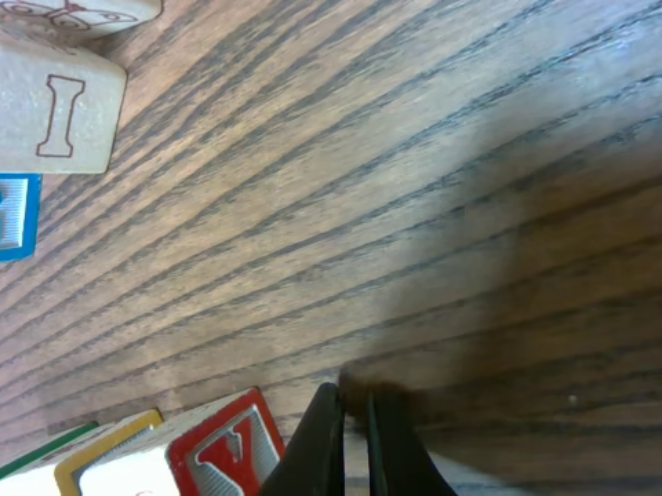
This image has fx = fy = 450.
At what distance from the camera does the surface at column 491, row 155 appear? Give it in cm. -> 7.9
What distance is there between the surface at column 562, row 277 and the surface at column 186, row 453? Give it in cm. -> 8.2
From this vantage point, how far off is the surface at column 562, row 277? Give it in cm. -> 7.6
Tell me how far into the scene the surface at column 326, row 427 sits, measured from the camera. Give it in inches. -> 3.0
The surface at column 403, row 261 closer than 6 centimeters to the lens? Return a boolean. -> False
